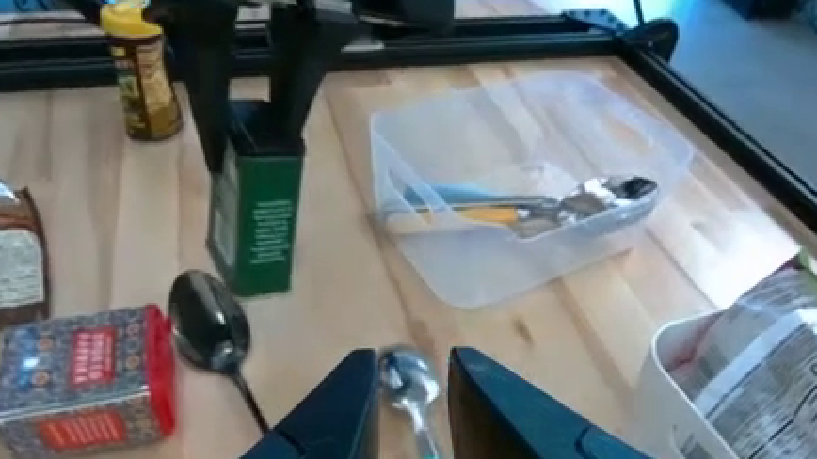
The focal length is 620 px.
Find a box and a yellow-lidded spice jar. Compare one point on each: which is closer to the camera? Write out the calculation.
Box: pixel (83, 377), depth ≈ 30.3 cm
Yellow-lidded spice jar: pixel (138, 40), depth ≈ 46.9 cm
Depths: 30.3 < 46.9
Answer: box
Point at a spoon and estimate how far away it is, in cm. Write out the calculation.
Pixel: (209, 322)
Edges: (187, 359), (250, 347)
Apparent span = √((250 − 187)² + (359 − 347)²) = 64 px
Physical span ≈ 3.7 cm
Distance from the camera = focal length × physical span ÷ apparent span = 620 × 3.7 ÷ 64 = 35.8 cm
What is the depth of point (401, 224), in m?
0.462
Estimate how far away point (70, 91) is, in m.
0.586
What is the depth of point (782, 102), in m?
2.442
